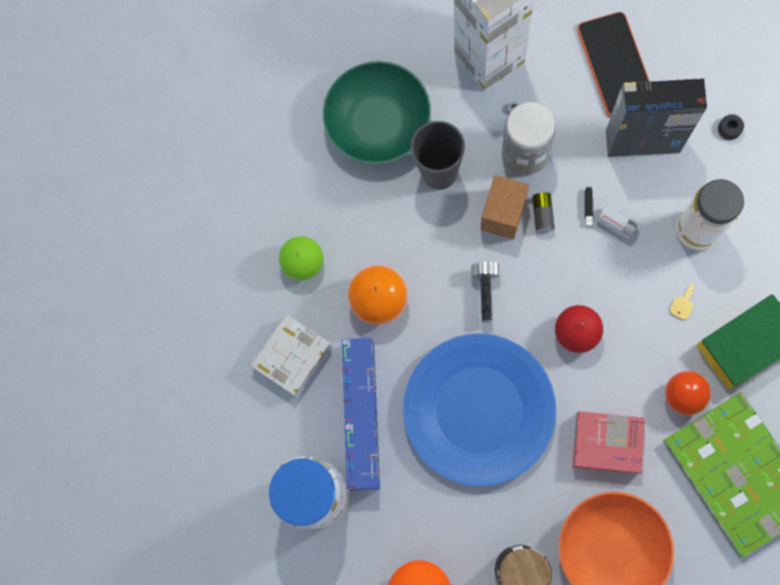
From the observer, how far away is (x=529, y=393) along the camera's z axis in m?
1.397

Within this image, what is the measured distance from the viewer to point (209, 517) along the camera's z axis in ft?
4.591

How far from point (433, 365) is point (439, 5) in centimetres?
52.4

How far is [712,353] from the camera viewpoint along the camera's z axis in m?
1.363

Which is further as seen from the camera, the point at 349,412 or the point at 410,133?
the point at 410,133

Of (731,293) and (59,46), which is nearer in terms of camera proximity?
(731,293)

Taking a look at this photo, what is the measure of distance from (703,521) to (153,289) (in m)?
0.793

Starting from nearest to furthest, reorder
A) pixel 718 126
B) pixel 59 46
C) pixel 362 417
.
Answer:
pixel 362 417
pixel 718 126
pixel 59 46

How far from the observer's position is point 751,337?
136.3cm

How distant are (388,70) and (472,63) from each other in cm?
11.8

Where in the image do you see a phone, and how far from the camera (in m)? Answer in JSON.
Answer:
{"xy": [611, 56], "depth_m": 1.488}

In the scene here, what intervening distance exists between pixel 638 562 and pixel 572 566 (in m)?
0.085

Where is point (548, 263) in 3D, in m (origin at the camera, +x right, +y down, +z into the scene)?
(0.215, -0.039, 1.441)

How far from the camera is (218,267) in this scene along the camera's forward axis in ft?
4.822

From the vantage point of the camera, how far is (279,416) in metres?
1.421

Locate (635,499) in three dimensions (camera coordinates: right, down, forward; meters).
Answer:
(0.308, 0.260, 1.337)

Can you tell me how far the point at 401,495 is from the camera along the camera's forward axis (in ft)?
4.557

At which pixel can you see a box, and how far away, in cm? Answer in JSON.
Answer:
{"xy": [655, 117], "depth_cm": 132.5}

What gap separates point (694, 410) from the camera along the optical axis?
1346mm
